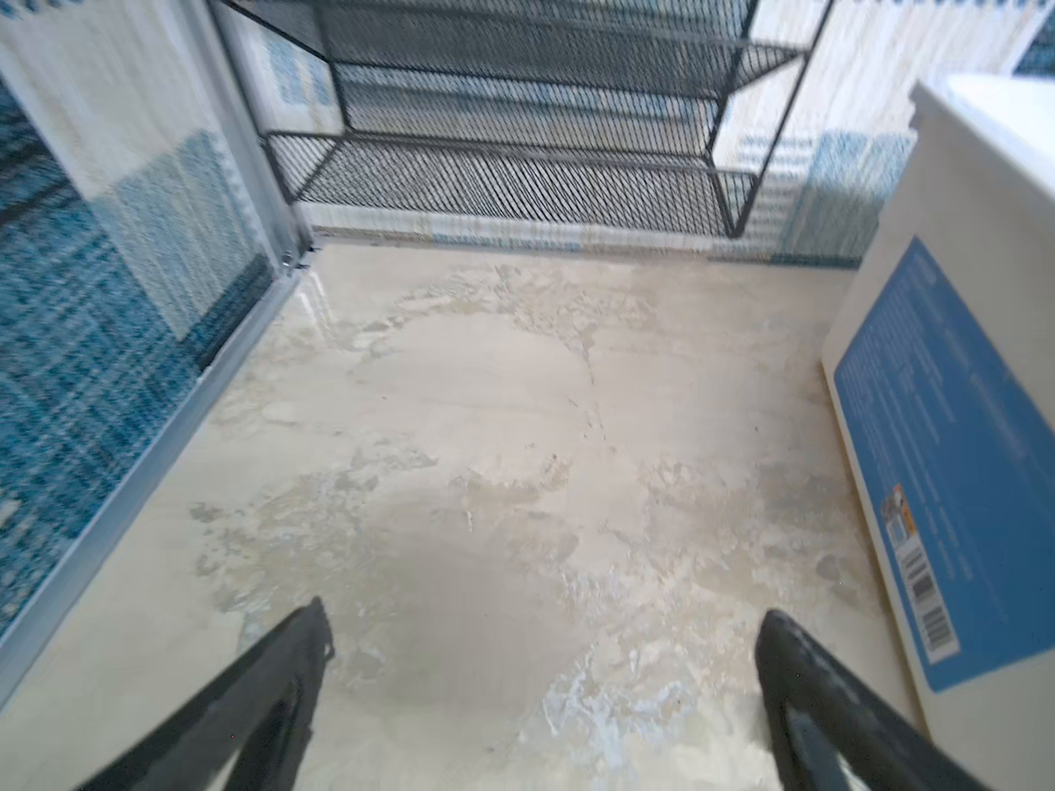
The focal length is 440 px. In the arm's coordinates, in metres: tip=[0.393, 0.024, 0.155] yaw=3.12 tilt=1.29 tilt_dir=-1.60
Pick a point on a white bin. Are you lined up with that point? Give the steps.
White bin: at (1012, 350)
Where the gripper would land if lowered vertically: (524, 762)
Gap right in the image ~ 0.176 m
Gap up in the image ~ 0.092 m
Image right, in the arm's axes = (cos(yaw), sin(yaw)) = (cos(3.12), sin(3.12)) = (-1.000, 0.022)
Image up, in the arm's axes = (-sin(yaw), cos(yaw)) = (-0.022, -1.000)
Move = gap right * image right + gap up * image up = 0.176 * (-1.000, 0.022) + 0.092 * (-0.022, -1.000) = (-0.178, -0.088) m
New position = tip + move = (0.393, 0.024) + (-0.178, -0.088) = (0.215, -0.064) m
Distance to move = sqrt((-0.178)**2 + (-0.088)**2) = 0.199 m
Lined up (within 0.02 m)? 0.199 >= 0.02, so no
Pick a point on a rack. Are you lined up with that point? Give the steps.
Rack: at (546, 111)
Where the gripper would land if lowered vertically: (524, 762)
Gap right in the image ~ 0.009 m
Gap up in the image ~ 0.391 m
Image right, in the arm's axes = (cos(yaw), sin(yaw)) = (cos(3.12), sin(3.12)) = (-1.000, 0.022)
Image up, in the arm's axes = (-sin(yaw), cos(yaw)) = (-0.022, -1.000)
Move = gap right * image right + gap up * image up = 0.009 * (-1.000, 0.022) + 0.391 * (-0.022, -1.000) = (-0.018, -0.391) m
New position = tip + move = (0.393, 0.024) + (-0.018, -0.391) = (0.375, -0.367) m
Distance to move = sqrt((-0.018)**2 + (-0.391)**2) = 0.391 m
Lined up (within 0.02 m)? 0.391 >= 0.02, so no
